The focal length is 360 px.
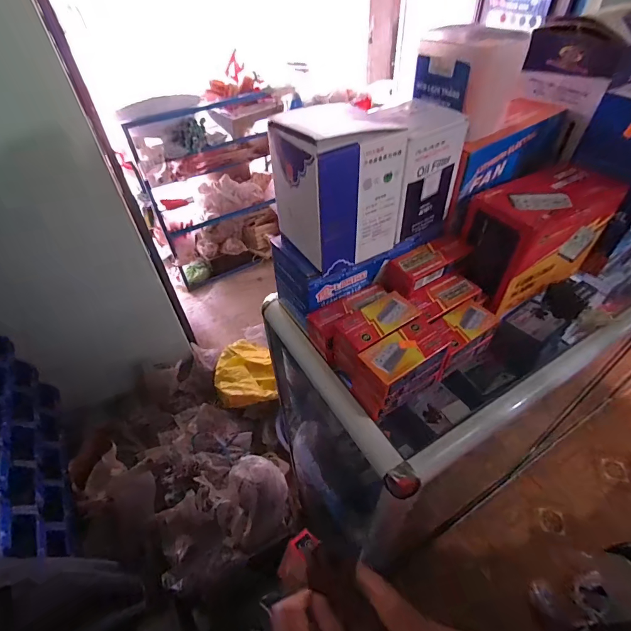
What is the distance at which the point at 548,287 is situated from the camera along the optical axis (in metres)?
0.609

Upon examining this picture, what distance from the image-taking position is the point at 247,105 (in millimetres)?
2035

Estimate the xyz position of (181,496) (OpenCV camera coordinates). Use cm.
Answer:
(-50.3, 68.0, 135.8)

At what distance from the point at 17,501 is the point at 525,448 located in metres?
1.734

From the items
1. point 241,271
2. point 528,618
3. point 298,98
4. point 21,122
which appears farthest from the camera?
point 241,271

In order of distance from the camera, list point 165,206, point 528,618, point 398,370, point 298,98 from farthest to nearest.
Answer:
point 165,206 → point 298,98 → point 528,618 → point 398,370

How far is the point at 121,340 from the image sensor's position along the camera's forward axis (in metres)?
1.603

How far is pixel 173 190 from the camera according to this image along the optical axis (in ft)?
8.307

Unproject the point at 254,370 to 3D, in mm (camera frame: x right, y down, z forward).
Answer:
(-287, 260, 1714)

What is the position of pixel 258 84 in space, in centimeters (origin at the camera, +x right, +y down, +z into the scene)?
(-31.6, -128.2, 200.9)

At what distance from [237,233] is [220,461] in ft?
5.250

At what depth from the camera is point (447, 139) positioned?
1.514 feet

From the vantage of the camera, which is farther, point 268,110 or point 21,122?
point 268,110

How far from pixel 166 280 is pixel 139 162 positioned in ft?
2.207

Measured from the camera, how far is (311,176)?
0.389 meters

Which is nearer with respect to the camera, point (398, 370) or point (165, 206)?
point (398, 370)

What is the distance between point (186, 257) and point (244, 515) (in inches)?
66.28

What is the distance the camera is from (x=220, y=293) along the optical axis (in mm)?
2374

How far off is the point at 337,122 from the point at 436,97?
216 mm

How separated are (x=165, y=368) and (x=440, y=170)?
157.4 cm

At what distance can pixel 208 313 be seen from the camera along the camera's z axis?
2319mm

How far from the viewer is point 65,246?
134.7cm

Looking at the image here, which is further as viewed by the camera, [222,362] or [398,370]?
[222,362]
